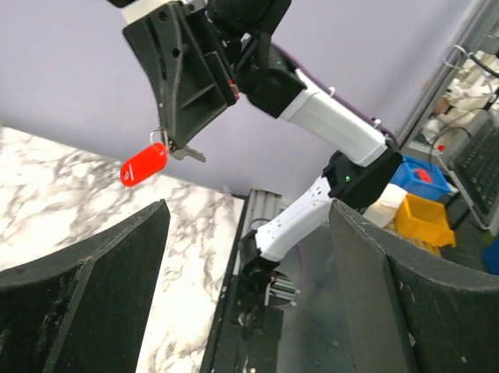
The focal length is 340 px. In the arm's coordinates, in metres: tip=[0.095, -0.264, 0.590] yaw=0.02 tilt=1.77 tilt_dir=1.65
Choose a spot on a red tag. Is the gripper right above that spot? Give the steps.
Red tag: at (151, 161)
Where the gripper would land: below the image
Error right in the image ≈ -0.064 m
Error up in the image ≈ 0.109 m
Image right, in the arm's axes = (cos(yaw), sin(yaw)) = (cos(0.02), sin(0.02)) = (1.000, 0.020)
Image up, in the arm's axes = (-sin(yaw), cos(yaw)) = (-0.020, 1.000)
Move = error right * image right + error up * image up = -0.064 * (1.000, 0.020) + 0.109 * (-0.020, 1.000) = (-0.066, 0.108) m
New position = tip + move = (0.095, -0.264) + (-0.066, 0.108) = (0.029, -0.156) m
Distance to move = sqrt((-0.066)^2 + 0.108^2) = 0.127 m
Lined up (within 0.02 m)? 0.127 >= 0.02, so no
